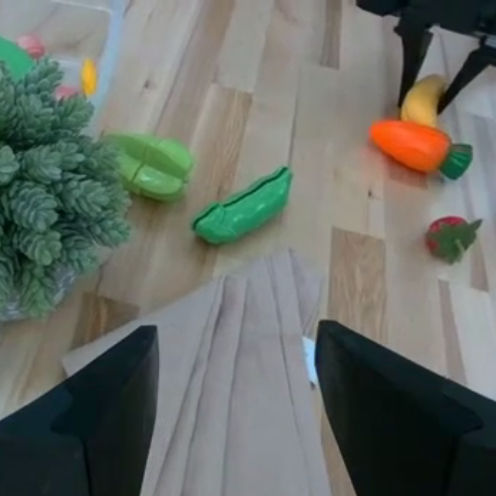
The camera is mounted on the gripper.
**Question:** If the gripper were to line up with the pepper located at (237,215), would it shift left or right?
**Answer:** right

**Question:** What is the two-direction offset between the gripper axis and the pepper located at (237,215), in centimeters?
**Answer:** right: 2.2 centimeters, then down: 2.9 centimeters

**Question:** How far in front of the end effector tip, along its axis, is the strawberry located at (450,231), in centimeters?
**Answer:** approx. 25.7 centimeters

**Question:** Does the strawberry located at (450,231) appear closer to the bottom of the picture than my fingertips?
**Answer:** no

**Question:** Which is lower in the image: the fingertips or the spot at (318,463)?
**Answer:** the spot at (318,463)

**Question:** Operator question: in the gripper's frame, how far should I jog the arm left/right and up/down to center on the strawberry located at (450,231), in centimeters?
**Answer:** right: 19.3 centimeters, then down: 4.6 centimeters

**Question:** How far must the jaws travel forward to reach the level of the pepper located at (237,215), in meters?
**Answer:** approx. 0.238 meters

